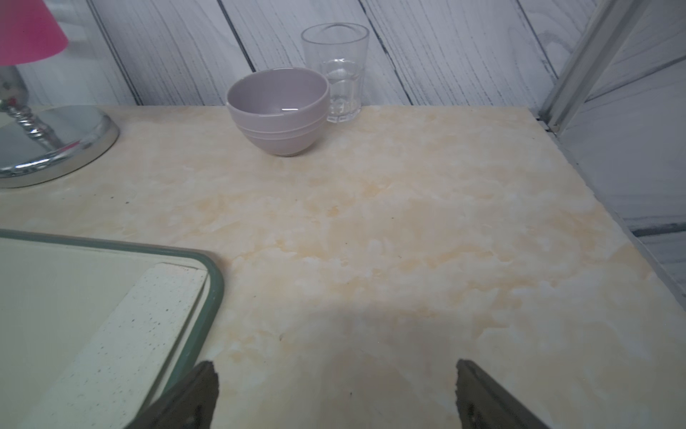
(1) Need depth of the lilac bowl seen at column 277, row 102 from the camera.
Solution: roughly 34.8 centimetres
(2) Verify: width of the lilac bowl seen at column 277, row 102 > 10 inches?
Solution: no
